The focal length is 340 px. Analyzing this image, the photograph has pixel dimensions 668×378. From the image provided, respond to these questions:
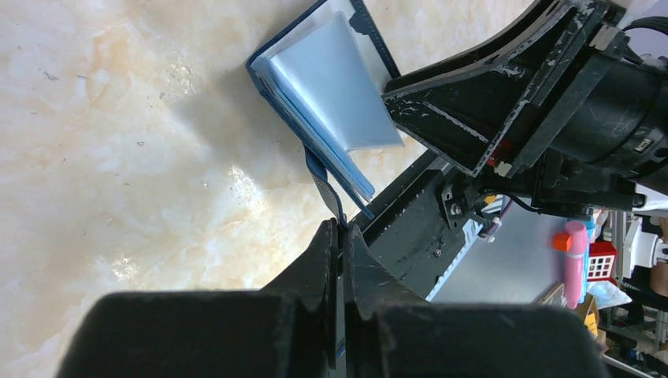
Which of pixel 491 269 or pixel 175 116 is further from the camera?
pixel 491 269

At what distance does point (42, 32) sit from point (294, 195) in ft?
0.528

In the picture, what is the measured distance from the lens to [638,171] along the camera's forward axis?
7.37 inches

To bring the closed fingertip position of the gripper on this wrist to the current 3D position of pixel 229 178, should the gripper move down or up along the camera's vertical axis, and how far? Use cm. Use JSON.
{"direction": "up", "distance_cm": 2.6}

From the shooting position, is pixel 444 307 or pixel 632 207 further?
pixel 632 207

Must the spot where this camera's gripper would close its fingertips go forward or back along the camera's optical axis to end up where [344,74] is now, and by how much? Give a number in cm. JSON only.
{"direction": "forward", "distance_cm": 4.5}

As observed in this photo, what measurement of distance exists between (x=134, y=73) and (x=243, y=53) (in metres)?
0.065

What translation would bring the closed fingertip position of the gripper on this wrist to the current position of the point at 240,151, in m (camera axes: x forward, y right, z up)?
(0.071, -0.064, 0.044)

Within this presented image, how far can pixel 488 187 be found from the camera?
412 mm

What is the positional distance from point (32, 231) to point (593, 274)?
3.218 feet

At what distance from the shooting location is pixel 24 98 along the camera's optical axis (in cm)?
14.9

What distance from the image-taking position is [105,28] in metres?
0.165

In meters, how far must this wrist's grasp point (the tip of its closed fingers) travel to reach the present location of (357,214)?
0.154

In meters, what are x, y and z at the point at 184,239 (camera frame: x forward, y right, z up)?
(0.204, -0.093, -0.030)

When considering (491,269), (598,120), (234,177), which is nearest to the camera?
(598,120)

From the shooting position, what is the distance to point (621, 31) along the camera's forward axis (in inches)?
5.71

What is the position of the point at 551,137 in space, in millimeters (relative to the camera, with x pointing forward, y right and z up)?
(181, 113, 28)

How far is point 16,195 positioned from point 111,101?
0.193 feet

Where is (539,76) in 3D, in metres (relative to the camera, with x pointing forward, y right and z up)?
(0.164, 0.097, 0.055)

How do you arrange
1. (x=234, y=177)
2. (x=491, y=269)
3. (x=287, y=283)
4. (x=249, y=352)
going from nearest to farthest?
1. (x=249, y=352)
2. (x=287, y=283)
3. (x=234, y=177)
4. (x=491, y=269)

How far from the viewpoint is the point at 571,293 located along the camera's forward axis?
0.745 m

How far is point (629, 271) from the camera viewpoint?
3.633 ft

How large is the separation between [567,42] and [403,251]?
0.240m

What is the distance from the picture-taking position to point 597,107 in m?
0.174

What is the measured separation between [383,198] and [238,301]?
297 mm

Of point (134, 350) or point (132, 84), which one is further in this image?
point (132, 84)

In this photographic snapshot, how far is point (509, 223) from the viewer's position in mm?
521
